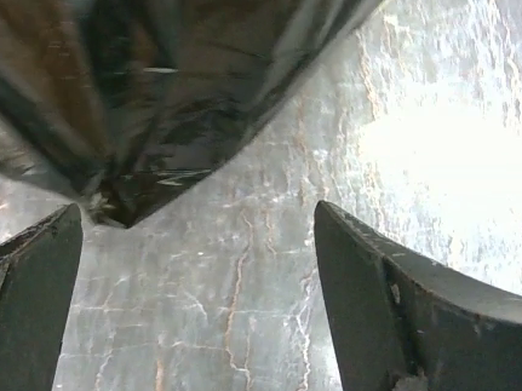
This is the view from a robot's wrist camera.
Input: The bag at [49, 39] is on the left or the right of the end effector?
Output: left
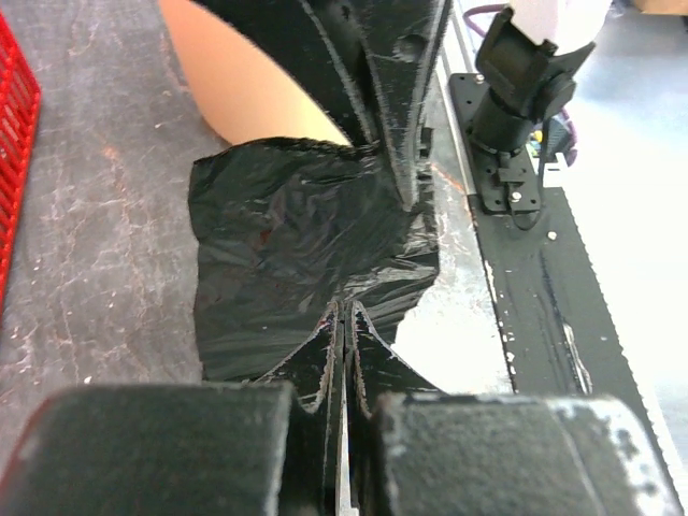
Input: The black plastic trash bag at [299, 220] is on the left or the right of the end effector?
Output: left
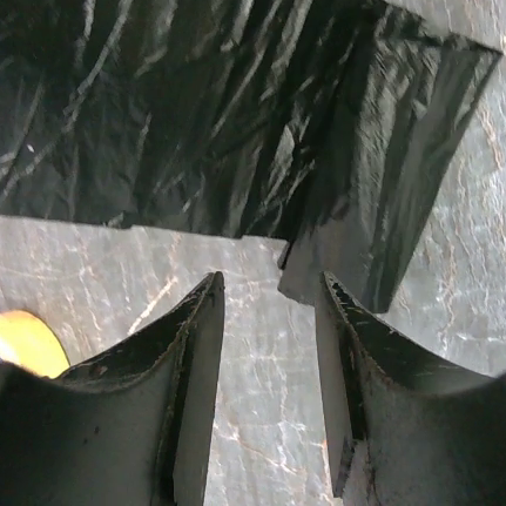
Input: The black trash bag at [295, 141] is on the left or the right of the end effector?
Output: right
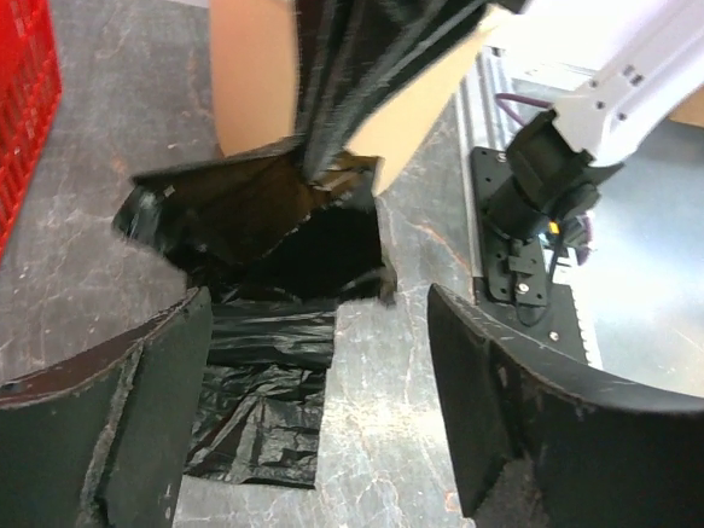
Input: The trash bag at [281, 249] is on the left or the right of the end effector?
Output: left
